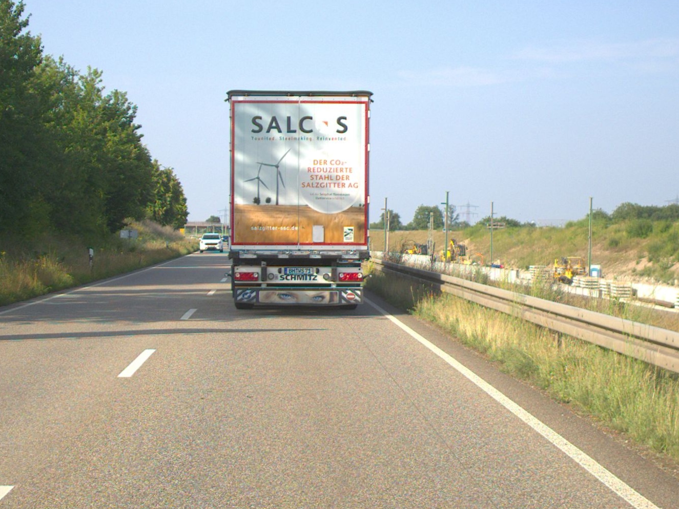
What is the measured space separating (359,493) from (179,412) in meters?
4.79

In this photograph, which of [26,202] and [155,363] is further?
[26,202]

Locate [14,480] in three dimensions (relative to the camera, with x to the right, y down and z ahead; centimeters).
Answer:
(-199, 138, 1071)

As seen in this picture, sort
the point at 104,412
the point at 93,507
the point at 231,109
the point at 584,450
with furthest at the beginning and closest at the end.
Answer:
1. the point at 231,109
2. the point at 104,412
3. the point at 584,450
4. the point at 93,507

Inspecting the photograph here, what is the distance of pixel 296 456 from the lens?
39.6ft

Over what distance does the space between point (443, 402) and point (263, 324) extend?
41.8 feet

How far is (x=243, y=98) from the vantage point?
30.4m

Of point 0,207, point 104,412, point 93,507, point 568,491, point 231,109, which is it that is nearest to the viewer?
point 93,507

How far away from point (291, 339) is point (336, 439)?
11737 millimetres

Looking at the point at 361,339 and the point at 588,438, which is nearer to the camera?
the point at 588,438

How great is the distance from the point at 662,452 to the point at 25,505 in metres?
4.72

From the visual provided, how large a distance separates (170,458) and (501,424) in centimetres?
330

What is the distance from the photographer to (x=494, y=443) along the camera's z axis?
1289cm

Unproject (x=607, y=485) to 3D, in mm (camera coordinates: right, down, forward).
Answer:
(1635, 1399, 10754)

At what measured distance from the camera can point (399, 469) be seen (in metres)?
11.4

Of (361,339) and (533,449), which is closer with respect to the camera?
(533,449)

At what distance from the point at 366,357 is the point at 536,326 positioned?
2.12m

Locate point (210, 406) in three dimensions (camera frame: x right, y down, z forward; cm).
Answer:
(-113, 132, 1533)

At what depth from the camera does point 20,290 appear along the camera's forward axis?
37.5 metres

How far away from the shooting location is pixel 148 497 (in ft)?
33.3

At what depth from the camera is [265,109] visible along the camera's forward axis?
30794mm

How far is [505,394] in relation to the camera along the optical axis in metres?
16.8

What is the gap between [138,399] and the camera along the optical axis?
15856mm
